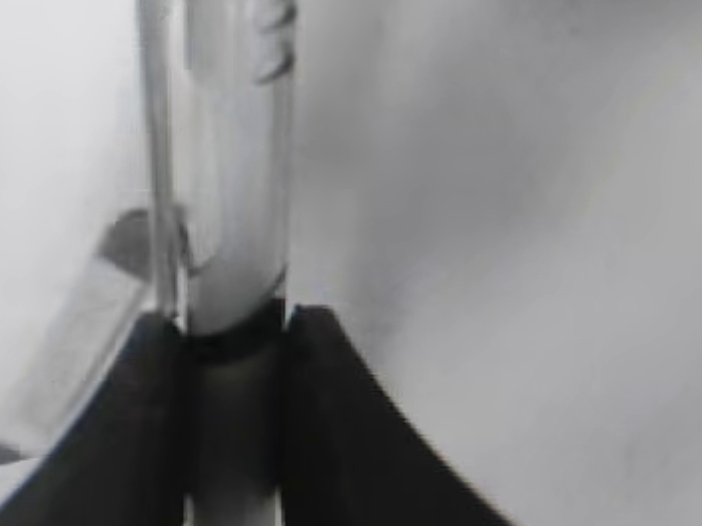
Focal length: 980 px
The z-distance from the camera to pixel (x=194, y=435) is 10.9 centimetres.
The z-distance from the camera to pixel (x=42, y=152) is 17.9 centimetres.
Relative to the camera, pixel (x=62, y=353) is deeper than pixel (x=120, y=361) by 8.1 centimetres.
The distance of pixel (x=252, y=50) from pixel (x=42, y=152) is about 10.5 centimetres.
